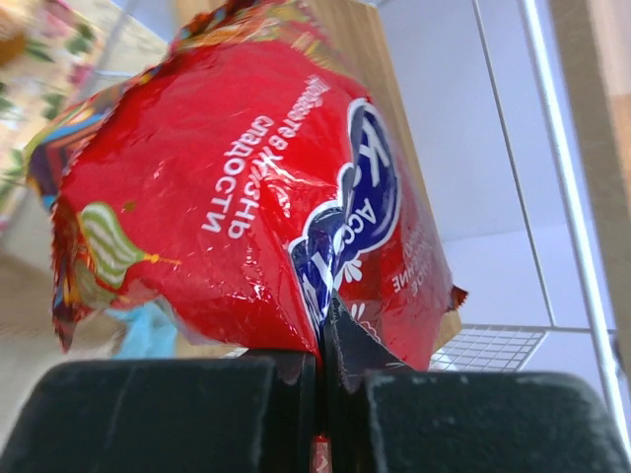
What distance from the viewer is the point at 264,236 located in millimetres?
95

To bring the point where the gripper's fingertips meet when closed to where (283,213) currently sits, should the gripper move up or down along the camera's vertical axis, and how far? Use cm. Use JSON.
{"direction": "up", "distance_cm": 2.5}

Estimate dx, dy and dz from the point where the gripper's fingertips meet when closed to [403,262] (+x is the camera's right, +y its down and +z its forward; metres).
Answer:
(0.037, -0.009, 0.021)

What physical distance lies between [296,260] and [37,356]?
36.1cm

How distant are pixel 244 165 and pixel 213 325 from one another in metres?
0.042

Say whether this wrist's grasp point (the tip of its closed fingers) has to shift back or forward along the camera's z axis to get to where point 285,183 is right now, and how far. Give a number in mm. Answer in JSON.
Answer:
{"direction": "back", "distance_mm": 46}

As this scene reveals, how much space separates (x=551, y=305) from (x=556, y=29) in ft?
1.939

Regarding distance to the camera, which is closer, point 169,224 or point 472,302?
point 169,224

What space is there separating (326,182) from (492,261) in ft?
2.164

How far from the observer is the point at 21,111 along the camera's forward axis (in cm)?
35.1

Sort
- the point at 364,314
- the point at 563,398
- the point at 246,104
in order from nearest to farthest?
the point at 563,398 < the point at 246,104 < the point at 364,314

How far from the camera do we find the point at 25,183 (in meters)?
0.345

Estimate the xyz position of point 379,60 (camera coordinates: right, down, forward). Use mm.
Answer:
(46, -151, 319)

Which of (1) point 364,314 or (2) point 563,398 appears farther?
(1) point 364,314

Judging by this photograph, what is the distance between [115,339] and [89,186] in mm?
309

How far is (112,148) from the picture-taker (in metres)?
0.110

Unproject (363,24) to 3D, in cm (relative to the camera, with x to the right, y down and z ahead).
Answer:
(3.3, -17.9, 31.4)

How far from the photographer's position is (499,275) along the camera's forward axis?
0.673 metres

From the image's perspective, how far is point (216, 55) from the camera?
0.410ft

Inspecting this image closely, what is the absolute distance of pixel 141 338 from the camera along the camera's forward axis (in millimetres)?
371

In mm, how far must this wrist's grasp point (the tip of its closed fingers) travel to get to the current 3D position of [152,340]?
290

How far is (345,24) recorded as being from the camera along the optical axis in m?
0.299

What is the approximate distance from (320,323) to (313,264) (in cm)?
1.6

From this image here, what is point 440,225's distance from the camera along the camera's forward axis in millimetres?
749

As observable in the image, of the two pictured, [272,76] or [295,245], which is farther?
[272,76]

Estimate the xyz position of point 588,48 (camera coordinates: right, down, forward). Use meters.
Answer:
(0.066, -0.049, 0.096)

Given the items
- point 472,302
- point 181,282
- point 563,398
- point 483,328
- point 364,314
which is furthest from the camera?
point 472,302
